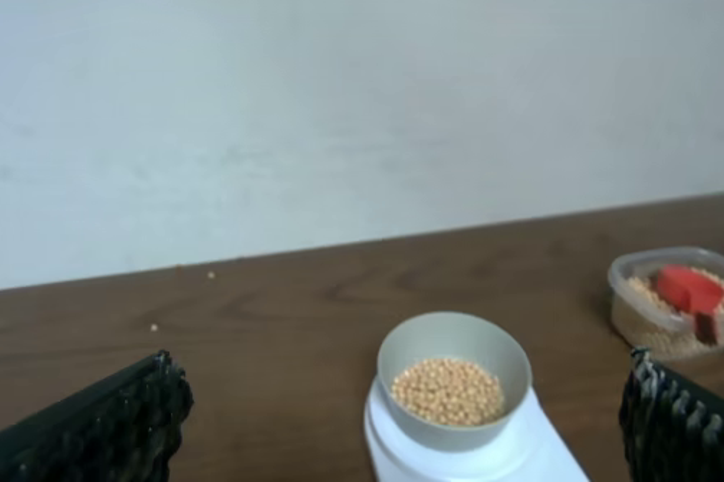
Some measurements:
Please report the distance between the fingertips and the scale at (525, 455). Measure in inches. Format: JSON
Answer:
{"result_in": 12.5}
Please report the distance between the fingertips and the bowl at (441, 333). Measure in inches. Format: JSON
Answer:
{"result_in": 12.9}
